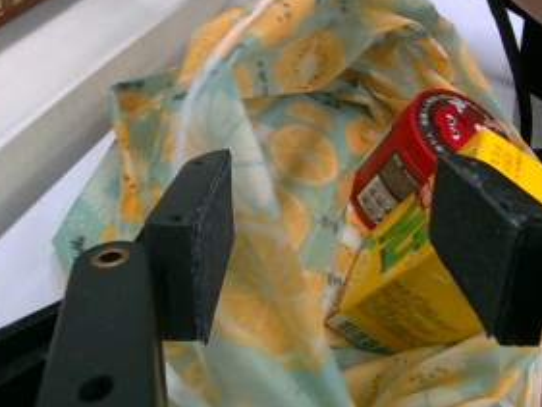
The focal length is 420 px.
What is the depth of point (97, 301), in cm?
5.8
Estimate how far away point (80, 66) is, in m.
0.253
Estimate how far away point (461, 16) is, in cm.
45.0
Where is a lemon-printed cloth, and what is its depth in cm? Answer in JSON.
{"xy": [303, 70], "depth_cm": 26.0}
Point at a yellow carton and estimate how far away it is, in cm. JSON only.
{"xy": [404, 309], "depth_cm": 17.2}
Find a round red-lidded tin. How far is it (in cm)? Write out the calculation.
Location: (442, 118)
Edges: (355, 206), (474, 102)
Size in pixels = √((474 - 355)² + (206 - 102)²) = 158 px
Real size ≈ 9.0 cm
Distance = focal length × real size / size in pixels = 420 × 9.0 / 158 = 23.9 cm
